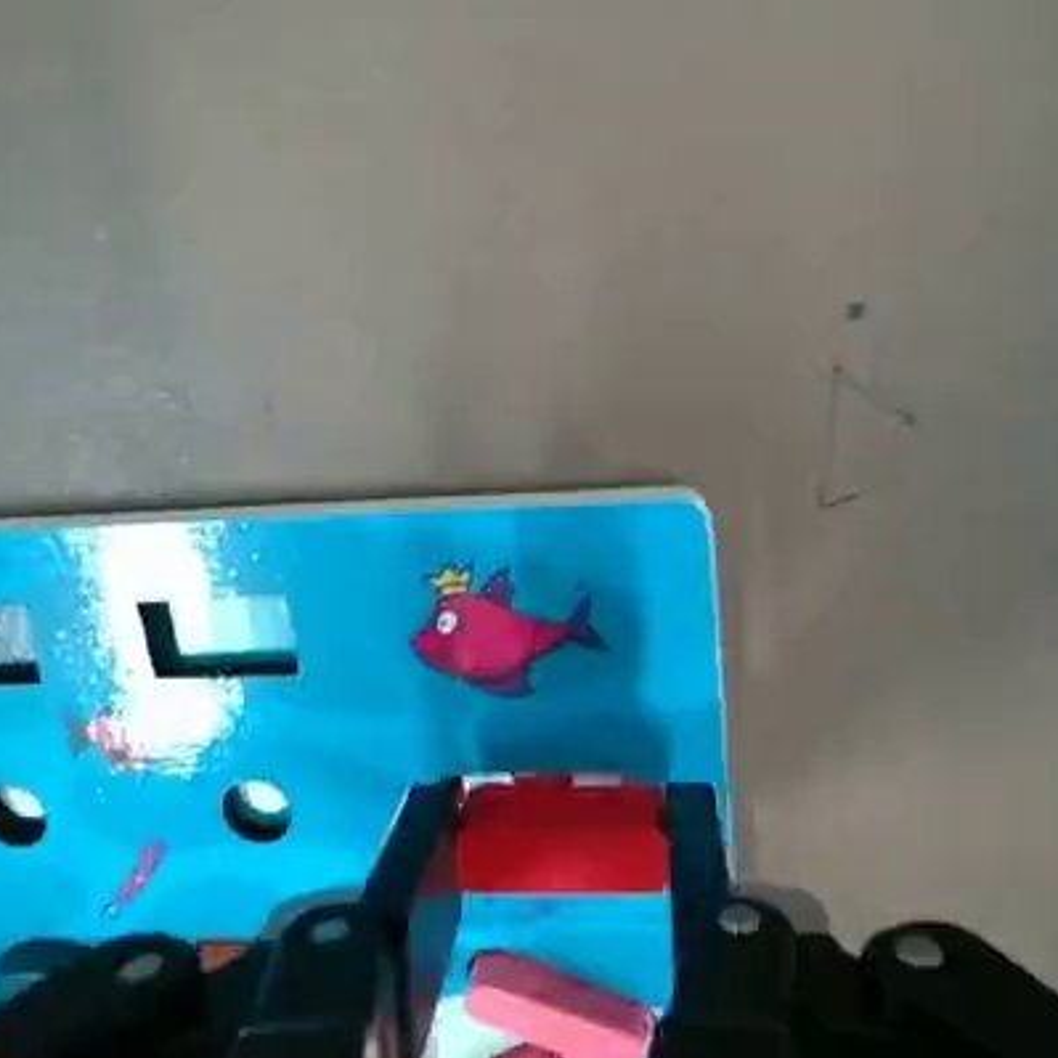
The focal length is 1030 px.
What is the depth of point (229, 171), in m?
0.151
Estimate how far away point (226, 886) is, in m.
0.185
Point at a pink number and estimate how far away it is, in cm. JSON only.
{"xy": [563, 1030], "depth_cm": 18.1}
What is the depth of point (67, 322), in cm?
16.0
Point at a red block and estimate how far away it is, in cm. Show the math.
Pixel: (563, 836)
Edges: (559, 778), (559, 894)
Span in the image = 894 - 778 = 116 px
Real span ~ 1.7 cm
Depth = focal length * real span / span in the image = 1030 * 1.7 / 116 = 15.1 cm
